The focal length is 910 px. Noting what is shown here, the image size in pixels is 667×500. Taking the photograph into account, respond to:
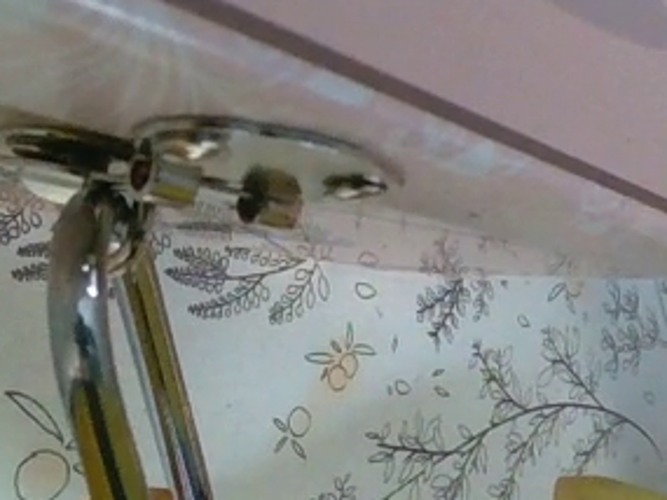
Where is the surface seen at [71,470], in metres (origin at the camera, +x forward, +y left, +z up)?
(0.138, 0.039, -0.033)

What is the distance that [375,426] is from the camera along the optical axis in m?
0.189

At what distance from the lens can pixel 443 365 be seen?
20.6 cm

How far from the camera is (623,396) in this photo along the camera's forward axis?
0.887ft

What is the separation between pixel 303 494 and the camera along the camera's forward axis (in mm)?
173

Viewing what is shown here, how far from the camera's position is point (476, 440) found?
0.705 feet

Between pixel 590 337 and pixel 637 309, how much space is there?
3.1cm

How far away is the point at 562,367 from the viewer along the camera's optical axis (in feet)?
0.805

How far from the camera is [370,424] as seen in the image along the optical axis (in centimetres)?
18.8

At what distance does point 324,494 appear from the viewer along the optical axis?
177 millimetres

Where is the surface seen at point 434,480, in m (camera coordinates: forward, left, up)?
(0.202, -0.022, -0.050)

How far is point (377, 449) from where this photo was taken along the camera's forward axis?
189mm

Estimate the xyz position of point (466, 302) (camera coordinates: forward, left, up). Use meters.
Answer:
(0.213, -0.031, -0.012)
